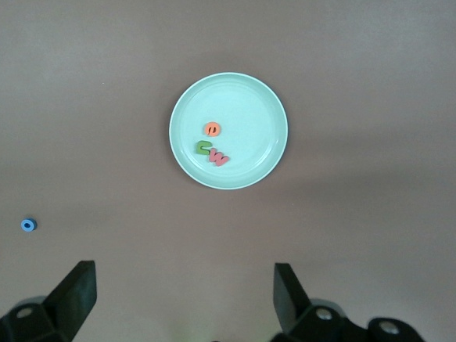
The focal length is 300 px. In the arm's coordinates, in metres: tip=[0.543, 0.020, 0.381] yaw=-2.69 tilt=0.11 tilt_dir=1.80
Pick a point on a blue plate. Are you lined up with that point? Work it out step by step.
Blue plate: pixel (232, 99)
Where the gripper would land: (204, 146)
Error right in the picture ≈ 0.048 m
Error up in the picture ≈ 0.081 m
Picture right, in the arm's axes = (cos(yaw), sin(yaw)) = (cos(-2.69), sin(-2.69)) = (-0.900, -0.436)
Picture up, in the arm's axes = (-sin(yaw), cos(yaw)) = (0.436, -0.900)
Move = error right × picture right + error up × picture up = 0.048 × (-0.900, -0.436) + 0.081 × (0.436, -0.900) = (-0.008, -0.094) m
New position = tip + move = (0.543, 0.020) + (-0.008, -0.094) = (0.535, -0.074) m
Length of the move = √((-0.008)² + (-0.094)²) = 0.094 m
Lined up (within 0.02 m)? 0.094 ≥ 0.02, so no
